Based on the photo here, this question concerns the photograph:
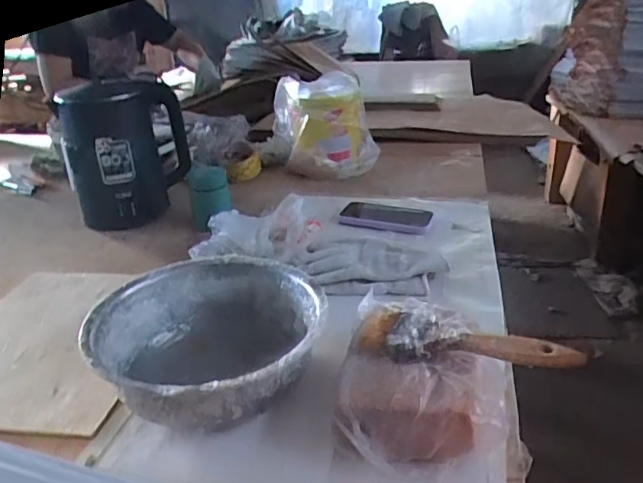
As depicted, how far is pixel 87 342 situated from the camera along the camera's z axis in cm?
45.0

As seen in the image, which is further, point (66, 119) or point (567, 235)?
point (567, 235)

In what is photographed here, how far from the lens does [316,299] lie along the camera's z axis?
0.505 metres

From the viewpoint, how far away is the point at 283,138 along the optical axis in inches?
46.09

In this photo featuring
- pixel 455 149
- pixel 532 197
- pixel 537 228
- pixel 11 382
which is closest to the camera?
pixel 11 382

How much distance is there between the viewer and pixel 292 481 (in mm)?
399

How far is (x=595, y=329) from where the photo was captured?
5.551ft

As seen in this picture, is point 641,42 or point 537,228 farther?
point 537,228

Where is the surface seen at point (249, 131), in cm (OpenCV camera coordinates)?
(-18.5, -28.0, 132.7)

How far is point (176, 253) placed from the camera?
31.20 inches

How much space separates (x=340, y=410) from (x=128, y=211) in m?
0.596

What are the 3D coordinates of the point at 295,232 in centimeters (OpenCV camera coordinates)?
(-3.7, -1.3, 75.1)

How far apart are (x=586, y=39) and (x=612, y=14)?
0.283m

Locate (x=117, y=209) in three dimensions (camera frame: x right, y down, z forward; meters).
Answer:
(-0.340, -0.054, 0.865)

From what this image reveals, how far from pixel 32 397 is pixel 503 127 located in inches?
46.58

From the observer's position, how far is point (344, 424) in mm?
406

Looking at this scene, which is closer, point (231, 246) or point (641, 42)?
point (231, 246)

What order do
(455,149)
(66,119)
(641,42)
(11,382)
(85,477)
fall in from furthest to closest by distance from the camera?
1. (641,42)
2. (455,149)
3. (66,119)
4. (11,382)
5. (85,477)

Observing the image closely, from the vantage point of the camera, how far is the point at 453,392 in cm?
39.8

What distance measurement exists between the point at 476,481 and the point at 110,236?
2.271 feet

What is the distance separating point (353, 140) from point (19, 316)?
703 millimetres

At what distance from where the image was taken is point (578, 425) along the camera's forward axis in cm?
140.9

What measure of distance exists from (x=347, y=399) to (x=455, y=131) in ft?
3.329
